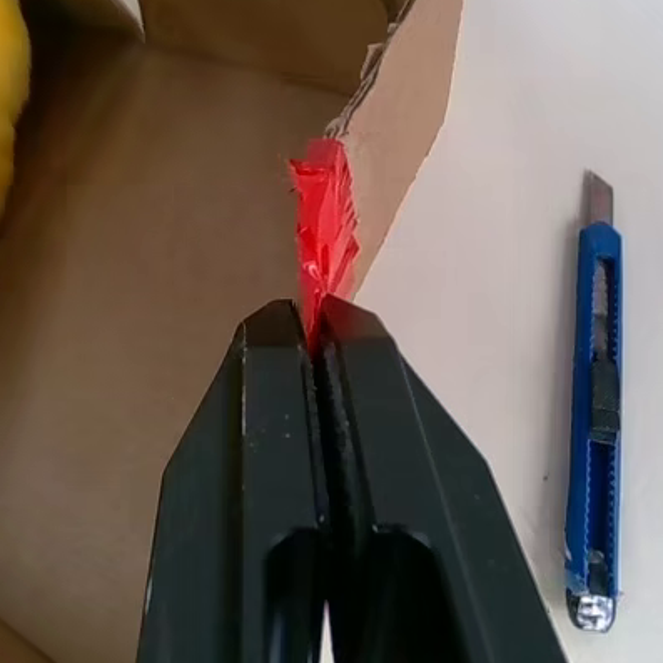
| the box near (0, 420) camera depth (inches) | 7.0 |
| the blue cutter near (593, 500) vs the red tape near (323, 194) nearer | red tape |
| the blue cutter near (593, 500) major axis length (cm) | 13.3 |
